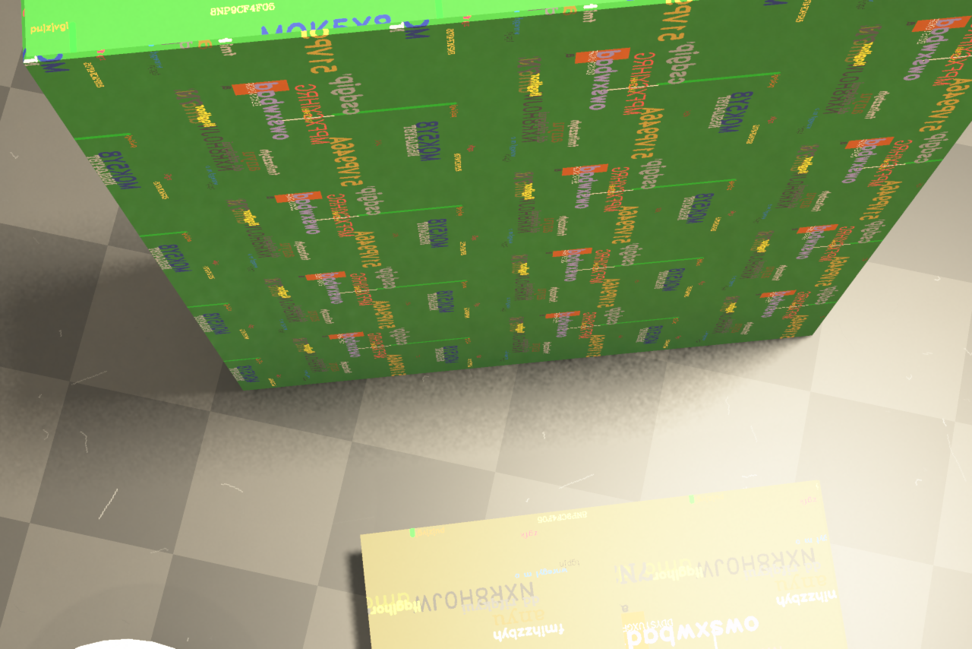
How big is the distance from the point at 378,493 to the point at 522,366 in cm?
6.5

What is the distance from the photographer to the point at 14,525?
0.570 metres

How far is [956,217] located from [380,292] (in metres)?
0.226

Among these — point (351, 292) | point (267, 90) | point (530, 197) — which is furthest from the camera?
point (351, 292)

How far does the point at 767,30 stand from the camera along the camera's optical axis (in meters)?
0.328

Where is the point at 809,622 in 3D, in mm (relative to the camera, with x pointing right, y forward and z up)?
(100, 535, -92)

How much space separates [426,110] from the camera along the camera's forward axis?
0.350 metres

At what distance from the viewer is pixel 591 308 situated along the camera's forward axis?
1.706 ft

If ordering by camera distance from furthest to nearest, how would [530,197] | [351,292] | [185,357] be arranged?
[185,357] → [351,292] → [530,197]

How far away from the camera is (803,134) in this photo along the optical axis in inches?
15.23

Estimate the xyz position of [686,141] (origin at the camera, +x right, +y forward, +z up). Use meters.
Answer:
(0.045, 0.384, 0.041)

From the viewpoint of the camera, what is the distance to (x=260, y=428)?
0.578 meters

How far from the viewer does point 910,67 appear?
354 millimetres

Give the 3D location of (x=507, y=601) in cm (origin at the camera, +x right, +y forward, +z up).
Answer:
(0.7, 53.7, -8.6)

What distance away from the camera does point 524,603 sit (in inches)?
21.12

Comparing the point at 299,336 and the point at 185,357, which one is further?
the point at 185,357

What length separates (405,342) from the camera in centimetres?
53.8

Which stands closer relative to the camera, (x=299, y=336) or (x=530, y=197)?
(x=530, y=197)

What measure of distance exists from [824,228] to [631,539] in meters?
0.131

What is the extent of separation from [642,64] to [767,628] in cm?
25.0

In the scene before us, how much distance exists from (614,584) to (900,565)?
10.0cm

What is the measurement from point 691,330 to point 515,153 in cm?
19.3

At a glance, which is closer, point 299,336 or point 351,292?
point 351,292
